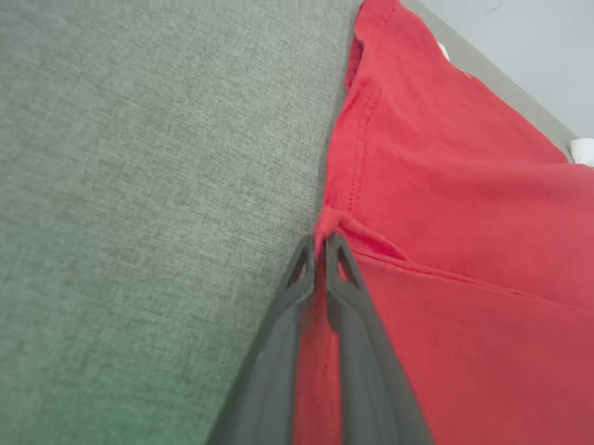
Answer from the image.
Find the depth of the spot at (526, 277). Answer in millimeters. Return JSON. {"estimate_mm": 165}
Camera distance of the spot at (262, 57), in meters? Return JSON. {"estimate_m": 0.134}
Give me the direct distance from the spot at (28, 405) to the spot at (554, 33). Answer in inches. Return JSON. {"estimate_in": 24.1}
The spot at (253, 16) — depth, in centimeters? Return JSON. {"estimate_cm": 14.1}
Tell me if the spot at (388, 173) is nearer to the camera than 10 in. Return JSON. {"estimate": true}
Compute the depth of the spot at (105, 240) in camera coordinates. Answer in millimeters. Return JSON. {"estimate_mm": 90}
